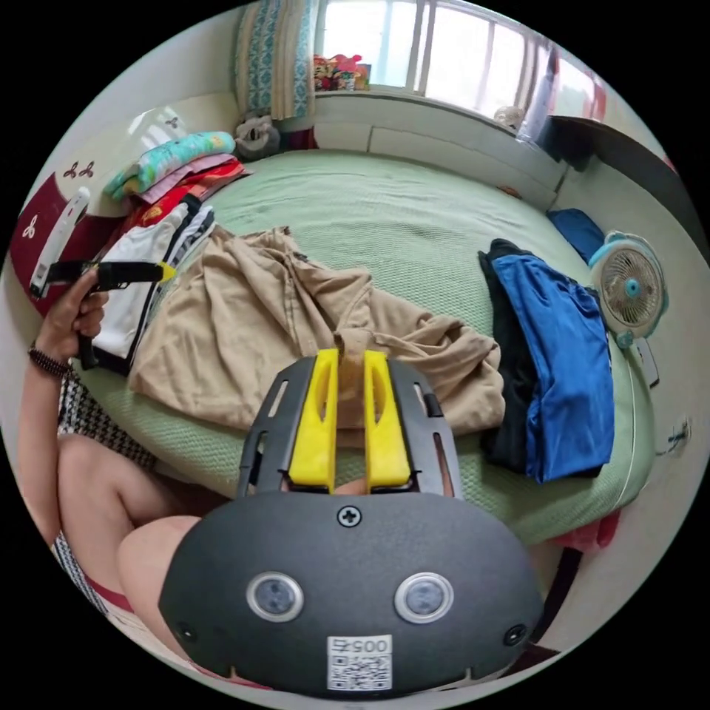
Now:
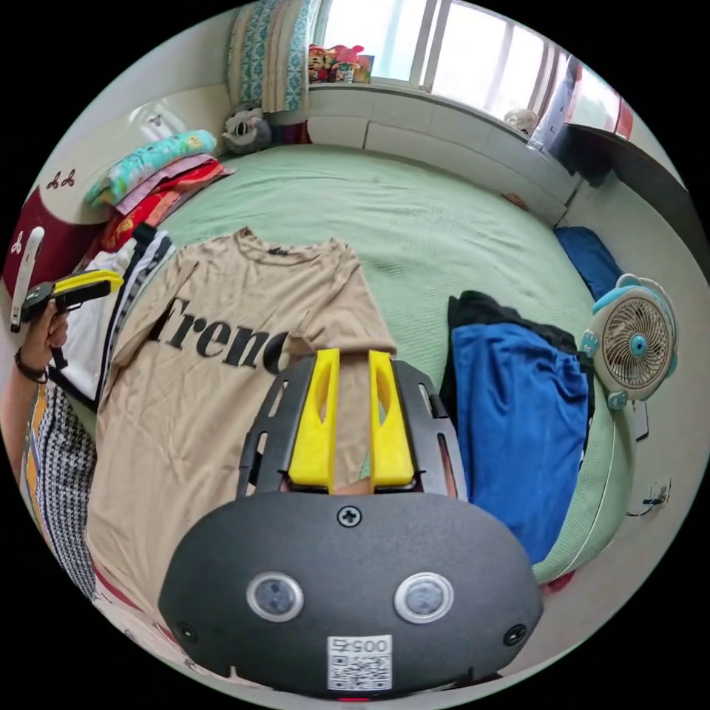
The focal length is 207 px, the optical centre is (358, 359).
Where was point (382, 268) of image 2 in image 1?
[420, 234]
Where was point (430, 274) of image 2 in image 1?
[457, 238]
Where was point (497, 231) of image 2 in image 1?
[499, 214]
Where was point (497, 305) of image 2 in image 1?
[519, 249]
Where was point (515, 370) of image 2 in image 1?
[544, 281]
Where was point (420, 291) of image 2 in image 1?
[453, 249]
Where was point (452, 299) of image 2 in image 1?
[479, 252]
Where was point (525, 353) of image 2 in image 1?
[547, 273]
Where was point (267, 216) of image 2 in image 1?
[305, 199]
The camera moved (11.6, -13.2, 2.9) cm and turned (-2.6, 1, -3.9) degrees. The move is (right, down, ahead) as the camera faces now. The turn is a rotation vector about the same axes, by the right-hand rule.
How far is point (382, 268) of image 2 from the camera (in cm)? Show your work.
Same point in image 1: (420, 234)
Lens distortion: too large to triangulate
Estimated depth ≈ 40.7 cm
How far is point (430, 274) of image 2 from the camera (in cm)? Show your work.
Same point in image 1: (457, 238)
Lens distortion: too large to triangulate
Estimated depth ≈ 41.1 cm
